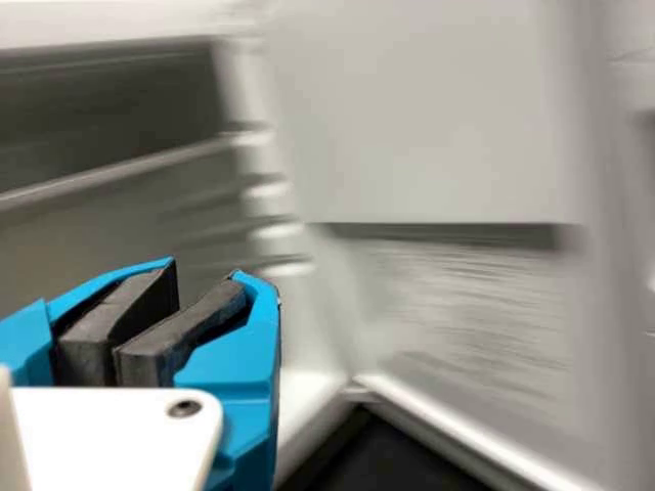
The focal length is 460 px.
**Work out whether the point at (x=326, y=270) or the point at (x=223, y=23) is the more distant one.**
The point at (x=326, y=270)

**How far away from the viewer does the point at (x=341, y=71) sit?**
Roughly 35.6 cm

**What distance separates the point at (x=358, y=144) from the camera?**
Roughly 37.8 cm

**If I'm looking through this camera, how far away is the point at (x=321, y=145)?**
Roughly 41.0 cm

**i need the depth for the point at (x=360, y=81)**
Roughly 35.0 cm

